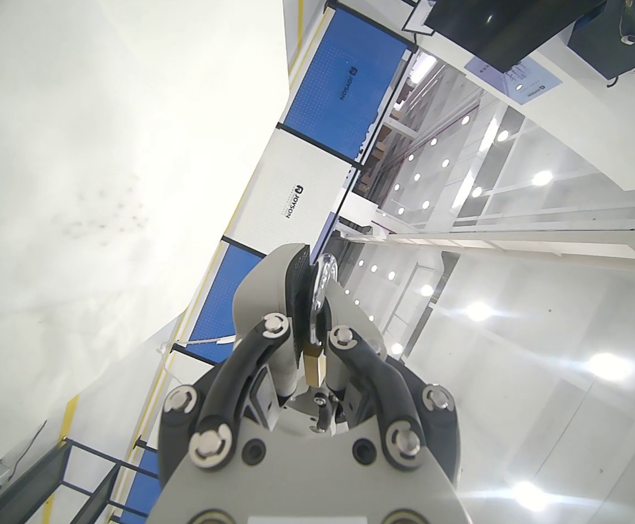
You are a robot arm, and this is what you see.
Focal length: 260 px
Operator: Need depth of pixel (x=510, y=399) from the camera.
Robot: approximately 5.43 m
Operator: Let me know the depth of pixel (x=237, y=259).
Robot: approximately 3.16 m
Operator: Along the viewing direction, how far away is pixel (x=536, y=55)?
Robot: approximately 2.33 m
Operator: please estimate depth for pixel (x=589, y=456)
Robot: approximately 4.00 m
Operator: Quick one: depth of pixel (x=397, y=189)?
Robot: approximately 9.99 m
Operator: Which of the two, pixel (x=551, y=473) or pixel (x=410, y=288), is further from the camera?
Robot: pixel (x=410, y=288)
